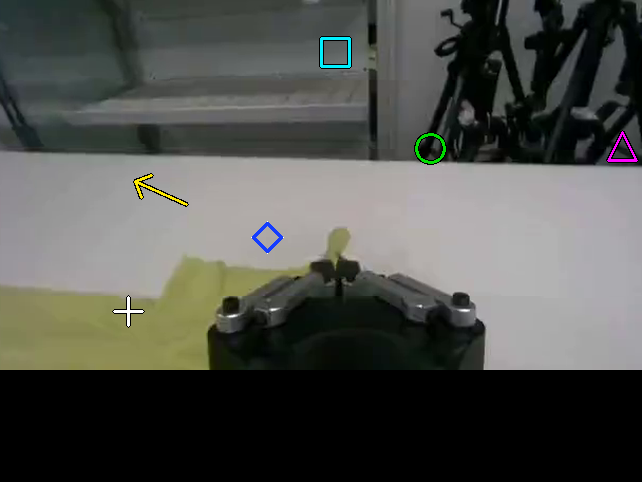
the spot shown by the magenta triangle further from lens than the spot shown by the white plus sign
yes
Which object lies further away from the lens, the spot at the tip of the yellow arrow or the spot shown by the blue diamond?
the spot at the tip of the yellow arrow
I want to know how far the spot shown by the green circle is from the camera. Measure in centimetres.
115.8 cm
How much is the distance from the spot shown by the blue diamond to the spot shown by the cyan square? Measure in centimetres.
96.5 cm
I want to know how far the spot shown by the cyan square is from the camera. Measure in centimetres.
112.7 cm
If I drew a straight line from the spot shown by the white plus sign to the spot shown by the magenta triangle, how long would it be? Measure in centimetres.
132.3 cm
